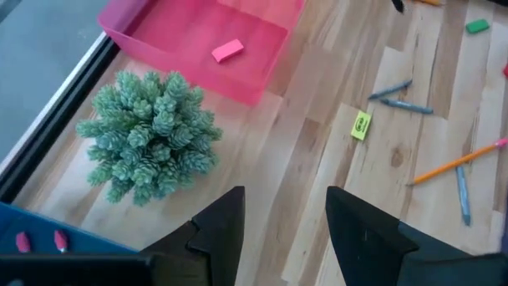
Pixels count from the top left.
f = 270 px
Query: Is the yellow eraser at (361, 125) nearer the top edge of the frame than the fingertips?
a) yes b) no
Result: a
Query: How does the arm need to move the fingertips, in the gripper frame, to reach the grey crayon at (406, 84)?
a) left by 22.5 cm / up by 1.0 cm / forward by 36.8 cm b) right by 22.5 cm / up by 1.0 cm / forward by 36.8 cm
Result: b
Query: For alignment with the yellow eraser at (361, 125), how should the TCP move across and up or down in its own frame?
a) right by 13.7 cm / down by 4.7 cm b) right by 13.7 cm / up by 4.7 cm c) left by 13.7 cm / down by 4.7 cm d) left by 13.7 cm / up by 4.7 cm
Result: a
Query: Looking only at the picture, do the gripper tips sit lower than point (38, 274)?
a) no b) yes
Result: a
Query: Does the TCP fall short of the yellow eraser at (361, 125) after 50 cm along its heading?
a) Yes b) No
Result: b
